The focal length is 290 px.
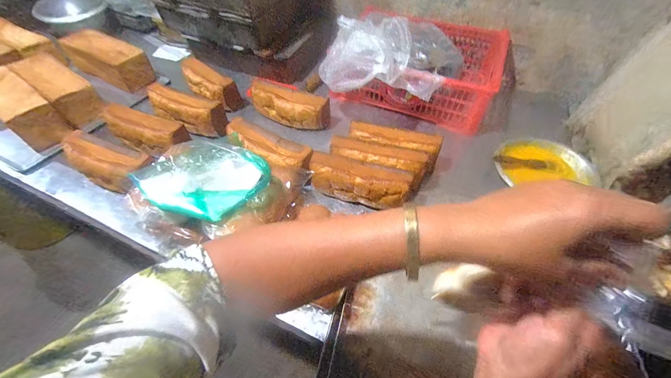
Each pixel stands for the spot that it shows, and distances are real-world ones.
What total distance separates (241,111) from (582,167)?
884mm

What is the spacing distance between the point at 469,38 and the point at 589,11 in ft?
0.916

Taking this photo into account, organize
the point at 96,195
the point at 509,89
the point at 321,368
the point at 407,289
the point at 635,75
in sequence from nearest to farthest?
the point at 321,368
the point at 407,289
the point at 635,75
the point at 96,195
the point at 509,89

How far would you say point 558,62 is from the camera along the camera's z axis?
0.837 m

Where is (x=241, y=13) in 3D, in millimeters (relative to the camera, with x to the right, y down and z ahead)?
(-247, -460, 751)

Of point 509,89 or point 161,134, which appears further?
point 509,89

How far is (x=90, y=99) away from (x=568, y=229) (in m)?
1.011

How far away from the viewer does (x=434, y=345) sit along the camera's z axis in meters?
0.448

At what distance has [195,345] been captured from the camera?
18.8 centimetres

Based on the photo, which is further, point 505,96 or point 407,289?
point 505,96

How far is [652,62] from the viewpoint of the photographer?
0.535 metres

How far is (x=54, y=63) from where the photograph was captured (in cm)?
77.5

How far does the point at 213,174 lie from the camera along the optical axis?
22.41 inches

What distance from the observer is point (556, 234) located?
0.181m

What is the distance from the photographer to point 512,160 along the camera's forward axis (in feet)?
2.293

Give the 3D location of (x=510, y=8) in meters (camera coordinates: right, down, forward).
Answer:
(0.483, -0.496, 0.786)

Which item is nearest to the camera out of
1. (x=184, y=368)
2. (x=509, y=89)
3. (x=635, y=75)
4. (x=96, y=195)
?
(x=184, y=368)

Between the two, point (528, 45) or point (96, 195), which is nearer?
point (96, 195)

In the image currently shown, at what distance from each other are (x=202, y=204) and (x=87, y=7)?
1168 mm

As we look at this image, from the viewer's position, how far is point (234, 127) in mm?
647

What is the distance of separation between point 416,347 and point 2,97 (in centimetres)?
111.0

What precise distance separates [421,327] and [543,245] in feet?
1.112

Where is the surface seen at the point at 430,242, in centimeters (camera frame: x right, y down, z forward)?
(6.8, 3.8, 20.5)
